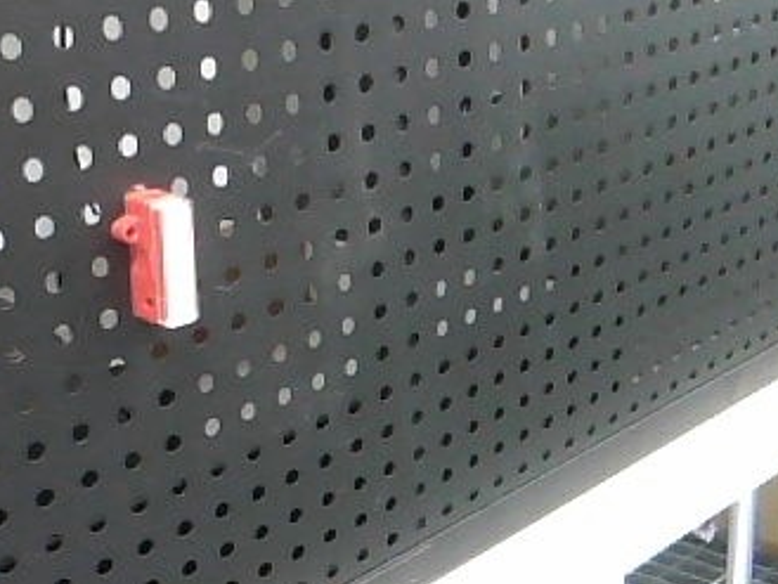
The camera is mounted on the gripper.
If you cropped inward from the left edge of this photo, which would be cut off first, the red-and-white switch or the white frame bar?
the red-and-white switch
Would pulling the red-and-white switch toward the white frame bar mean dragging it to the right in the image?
yes
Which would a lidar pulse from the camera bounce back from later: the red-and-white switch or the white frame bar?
the white frame bar
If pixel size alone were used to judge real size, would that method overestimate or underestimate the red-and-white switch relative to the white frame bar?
overestimate
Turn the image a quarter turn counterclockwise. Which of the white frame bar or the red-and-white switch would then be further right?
the white frame bar
